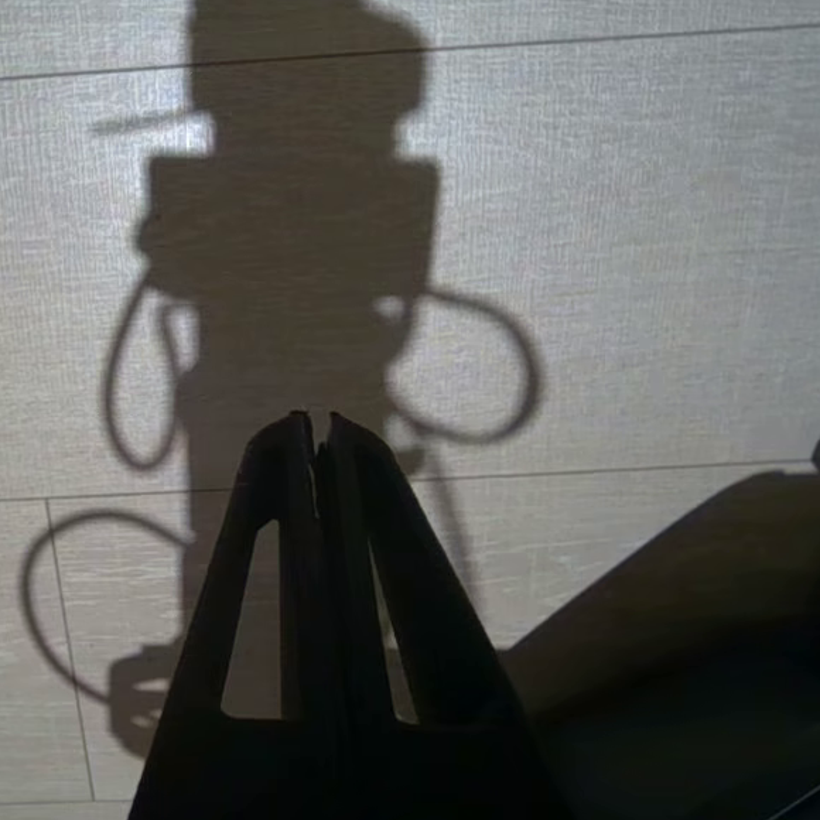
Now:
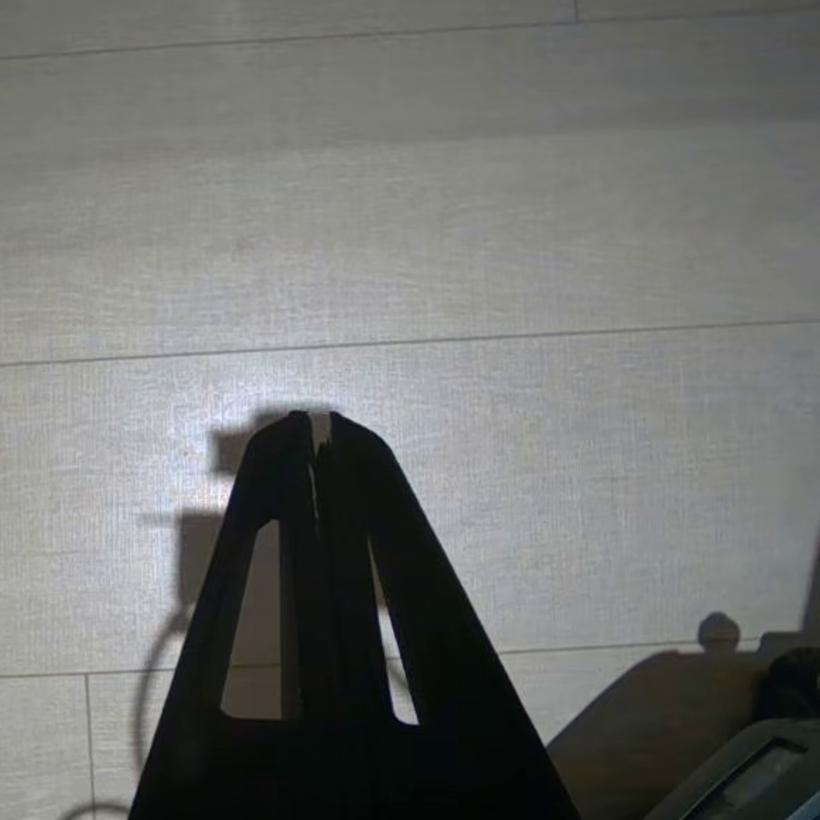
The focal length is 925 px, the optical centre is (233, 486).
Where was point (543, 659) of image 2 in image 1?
[615, 480]
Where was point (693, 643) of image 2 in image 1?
[805, 463]
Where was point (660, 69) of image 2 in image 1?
out of view
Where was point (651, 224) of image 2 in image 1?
out of view
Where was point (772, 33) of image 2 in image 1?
out of view
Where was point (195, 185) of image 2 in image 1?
out of view
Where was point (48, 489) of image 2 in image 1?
out of view
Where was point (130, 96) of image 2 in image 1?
out of view
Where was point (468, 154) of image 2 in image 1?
out of view
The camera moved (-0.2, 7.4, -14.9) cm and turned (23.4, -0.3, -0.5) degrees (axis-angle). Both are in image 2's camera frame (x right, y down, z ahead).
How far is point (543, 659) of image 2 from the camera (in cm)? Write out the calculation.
Same point in image 1: (615, 480)
Lens distortion: small
With the camera's turn undone = (615, 480) rotated by (-23.4, 0.3, 0.5) degrees = (653, 884)
Shift in y = 884 - 659 = 225 px
Pixels from centre = 884 - 486 = 398 px
Depth = (focal length * move down - pixels from centre * move ahead) / shift = (925 * 7.4 - 398 * (-14.9)) / 225 = (6845 - (-5930.2)) / 225 = 12775.2 / 225 = 56.8 cm
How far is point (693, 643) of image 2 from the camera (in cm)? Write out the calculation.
Same point in image 1: (805, 463)
Lens distortion: small
With the camera's turn undone = (805, 463) rotated by (-23.4, 0.3, 0.5) degrees = (856, 866)
Shift in y = 866 - 643 = 223 px
Pixels from centre = 866 - 486 = 380 px
Depth = (focal length * move down - pixels from centre * move ahead) / shift = (925 * 7.4 - 380 * (-14.9)) / 223 = (6845 - (-5662)) / 223 = 12507 / 223 = 56.1 cm
